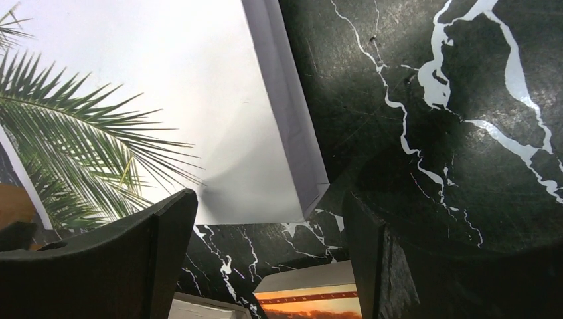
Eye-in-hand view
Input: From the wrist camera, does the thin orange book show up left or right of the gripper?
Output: right
